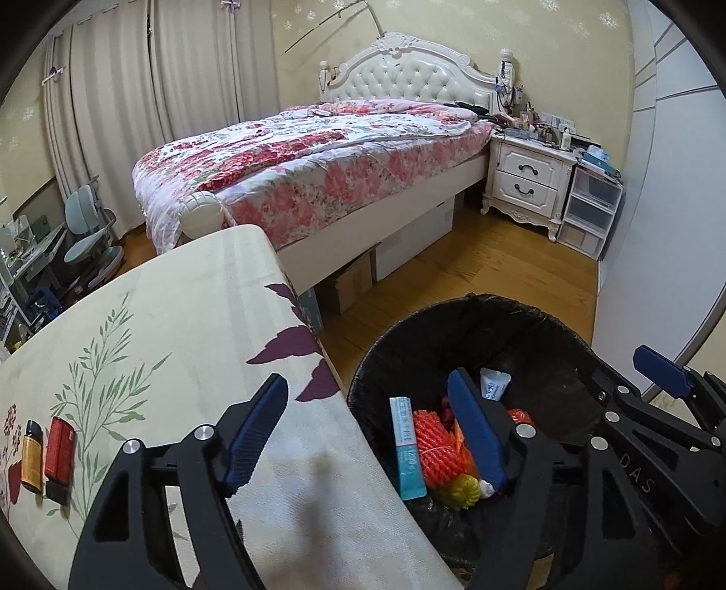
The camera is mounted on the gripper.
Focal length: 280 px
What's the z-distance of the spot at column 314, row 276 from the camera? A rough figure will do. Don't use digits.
Thirty-two inches
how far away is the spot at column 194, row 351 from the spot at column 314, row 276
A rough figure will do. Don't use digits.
Twenty-six inches
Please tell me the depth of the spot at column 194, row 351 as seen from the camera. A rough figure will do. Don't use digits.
Seven inches
